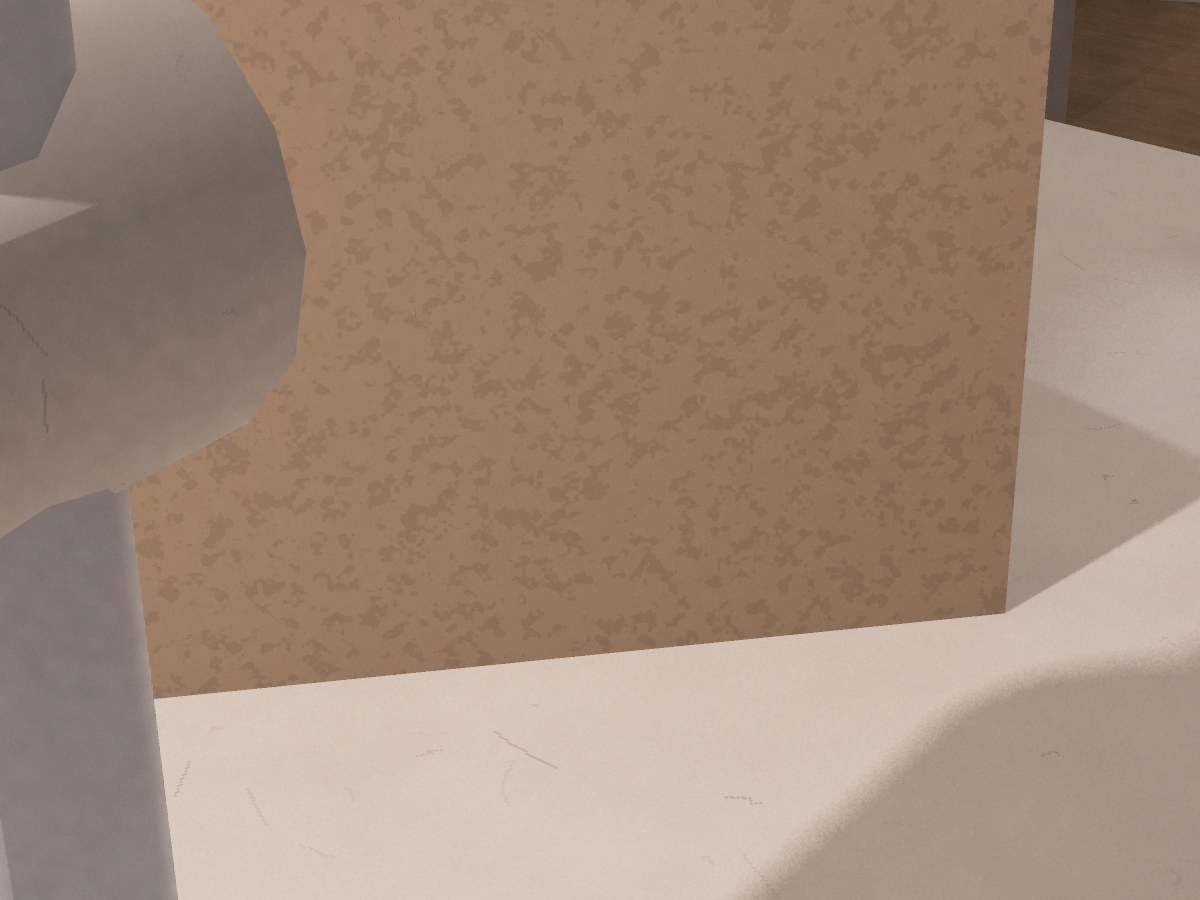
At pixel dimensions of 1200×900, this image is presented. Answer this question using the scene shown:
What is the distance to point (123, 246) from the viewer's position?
10.21 inches

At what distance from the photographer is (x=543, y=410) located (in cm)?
52.4

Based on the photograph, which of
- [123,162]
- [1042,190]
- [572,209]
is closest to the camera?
[123,162]

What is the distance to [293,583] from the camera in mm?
535

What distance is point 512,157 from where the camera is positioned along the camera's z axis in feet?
1.626

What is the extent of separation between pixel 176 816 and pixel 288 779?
25 millimetres

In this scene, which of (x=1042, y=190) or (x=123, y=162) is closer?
(x=123, y=162)

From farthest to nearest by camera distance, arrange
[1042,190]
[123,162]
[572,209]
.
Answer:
[1042,190] > [572,209] > [123,162]

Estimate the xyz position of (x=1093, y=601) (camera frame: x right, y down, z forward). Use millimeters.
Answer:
(118, 36, 574)

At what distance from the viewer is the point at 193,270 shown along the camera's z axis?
0.267m

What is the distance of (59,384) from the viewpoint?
25.5 cm

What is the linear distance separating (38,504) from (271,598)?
0.890 feet

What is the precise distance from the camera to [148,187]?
0.261m

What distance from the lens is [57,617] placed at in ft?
0.904

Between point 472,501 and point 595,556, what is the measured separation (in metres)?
0.032

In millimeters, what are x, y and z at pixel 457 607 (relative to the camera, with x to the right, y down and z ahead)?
(-32, 36, 545)

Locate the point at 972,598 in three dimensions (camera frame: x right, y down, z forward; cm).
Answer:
(8.8, 3.5, 56.7)

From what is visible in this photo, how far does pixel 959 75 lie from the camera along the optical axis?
503 mm

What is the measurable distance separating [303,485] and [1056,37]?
2.396m

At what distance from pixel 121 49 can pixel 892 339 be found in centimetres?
29.1

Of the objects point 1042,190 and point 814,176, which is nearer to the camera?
point 814,176

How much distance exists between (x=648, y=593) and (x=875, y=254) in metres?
0.095
